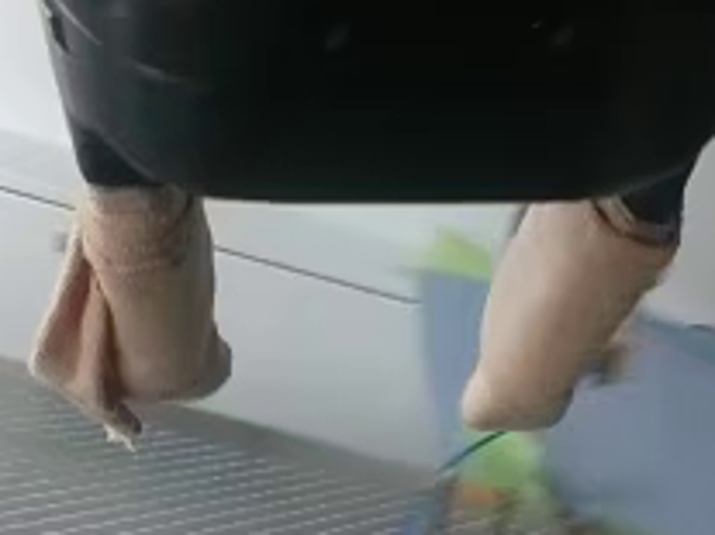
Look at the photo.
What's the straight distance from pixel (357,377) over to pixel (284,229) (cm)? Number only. 30.7
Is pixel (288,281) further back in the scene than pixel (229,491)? yes
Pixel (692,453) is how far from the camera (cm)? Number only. 109.1
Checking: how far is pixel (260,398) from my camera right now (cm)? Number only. 107.1
